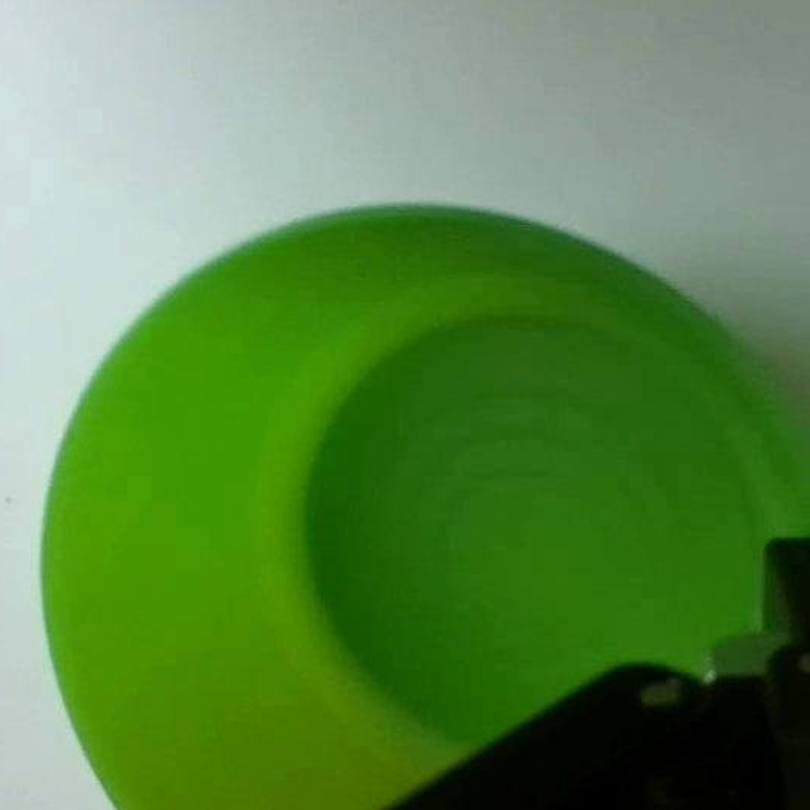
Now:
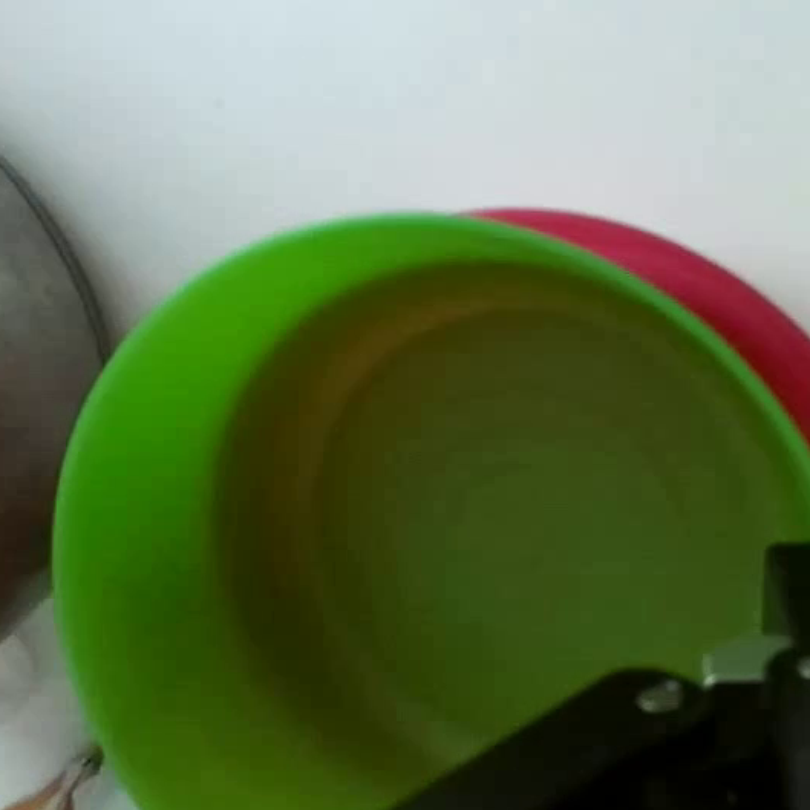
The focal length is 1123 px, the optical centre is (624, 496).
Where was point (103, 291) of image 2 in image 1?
out of view
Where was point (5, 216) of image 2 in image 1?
out of view
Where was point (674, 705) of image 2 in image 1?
on the gripper
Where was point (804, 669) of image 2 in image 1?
on the gripper
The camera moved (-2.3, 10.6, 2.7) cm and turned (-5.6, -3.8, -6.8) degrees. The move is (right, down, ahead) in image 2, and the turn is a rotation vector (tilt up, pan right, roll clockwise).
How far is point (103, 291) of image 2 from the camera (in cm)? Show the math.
In image 1: out of view, so can't triangulate
Estimated depth ~ 23.1 cm
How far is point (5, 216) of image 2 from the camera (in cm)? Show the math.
In image 1: out of view, so can't triangulate
Estimated depth ~ 20.5 cm
